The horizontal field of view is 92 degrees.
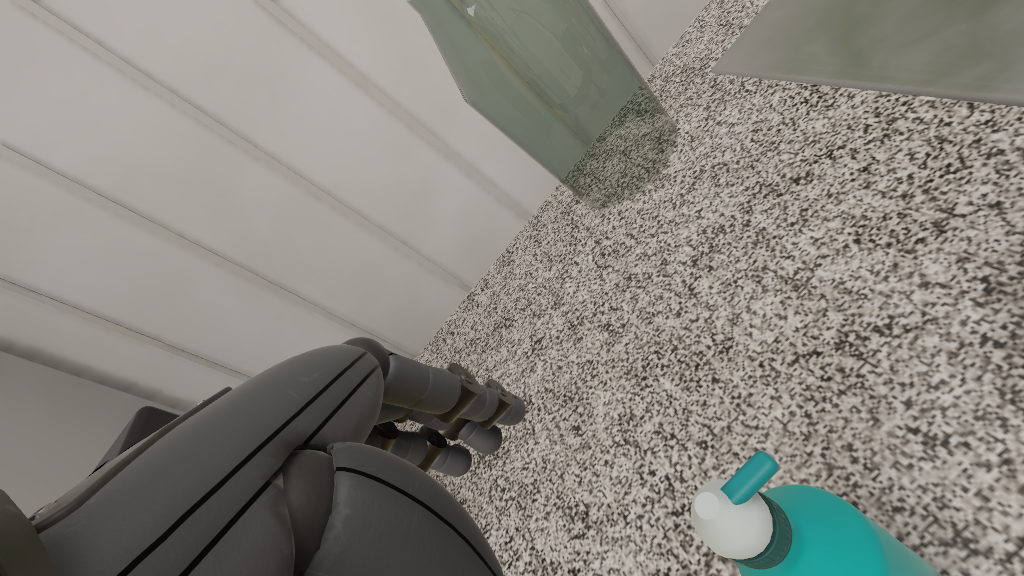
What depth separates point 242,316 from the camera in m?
1.134

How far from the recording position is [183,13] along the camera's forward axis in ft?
2.841

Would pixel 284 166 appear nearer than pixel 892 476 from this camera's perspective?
No

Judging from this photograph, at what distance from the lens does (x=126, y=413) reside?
1.020 m

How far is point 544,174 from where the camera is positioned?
48.69 inches

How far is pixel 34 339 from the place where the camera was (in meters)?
1.009

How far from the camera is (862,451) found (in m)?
0.374

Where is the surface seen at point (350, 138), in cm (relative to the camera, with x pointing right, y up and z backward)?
(-34.2, 31.7, -104.7)

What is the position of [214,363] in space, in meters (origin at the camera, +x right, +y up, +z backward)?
(-0.695, -0.176, -1.155)

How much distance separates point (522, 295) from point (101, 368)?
96.8 cm

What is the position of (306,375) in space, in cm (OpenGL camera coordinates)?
(-3.8, -1.6, -9.2)

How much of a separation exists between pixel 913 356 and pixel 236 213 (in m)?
1.121

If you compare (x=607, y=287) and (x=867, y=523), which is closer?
(x=867, y=523)

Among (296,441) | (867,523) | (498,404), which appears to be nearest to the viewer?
(296,441)

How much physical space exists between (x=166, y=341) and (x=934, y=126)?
4.439 feet

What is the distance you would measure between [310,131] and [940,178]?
3.300 ft

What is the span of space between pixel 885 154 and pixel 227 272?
1157 mm

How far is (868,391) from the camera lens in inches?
15.39

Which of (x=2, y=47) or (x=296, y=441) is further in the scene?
(x=2, y=47)

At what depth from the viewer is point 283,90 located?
38.09 inches

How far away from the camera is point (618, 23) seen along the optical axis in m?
1.134

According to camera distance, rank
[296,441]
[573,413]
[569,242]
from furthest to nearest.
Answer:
[569,242]
[573,413]
[296,441]

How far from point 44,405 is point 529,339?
3.027 ft
